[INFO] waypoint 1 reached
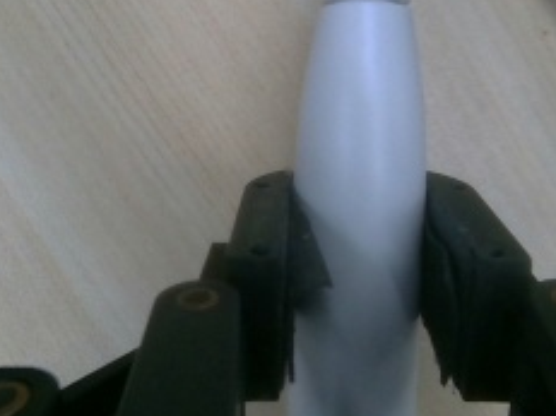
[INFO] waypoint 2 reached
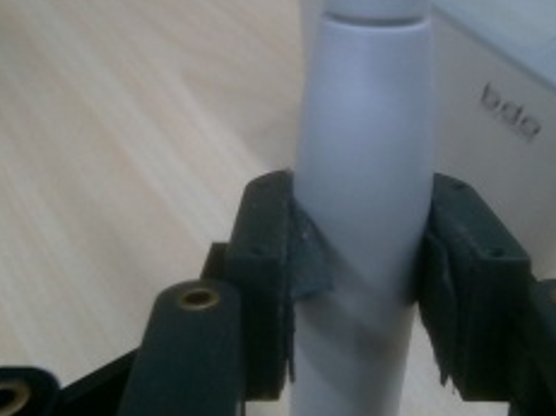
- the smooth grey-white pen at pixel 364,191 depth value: 8.2 centimetres
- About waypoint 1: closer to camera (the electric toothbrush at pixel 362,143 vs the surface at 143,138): the electric toothbrush at pixel 362,143
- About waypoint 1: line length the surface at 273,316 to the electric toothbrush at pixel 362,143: 3.1 centimetres
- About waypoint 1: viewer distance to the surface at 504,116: 12.2 centimetres
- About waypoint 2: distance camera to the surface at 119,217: 25.0 centimetres
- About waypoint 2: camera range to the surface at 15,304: 23.1 centimetres
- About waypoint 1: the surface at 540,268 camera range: 12.5 centimetres
